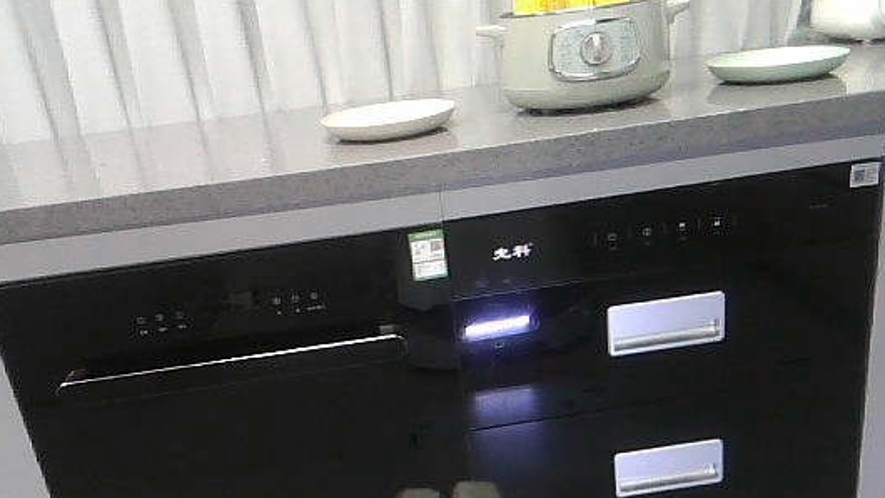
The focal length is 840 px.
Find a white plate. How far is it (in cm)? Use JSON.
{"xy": [408, 117], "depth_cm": 123.2}
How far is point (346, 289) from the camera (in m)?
1.092
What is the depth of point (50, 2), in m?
1.500
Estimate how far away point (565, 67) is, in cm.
110.7
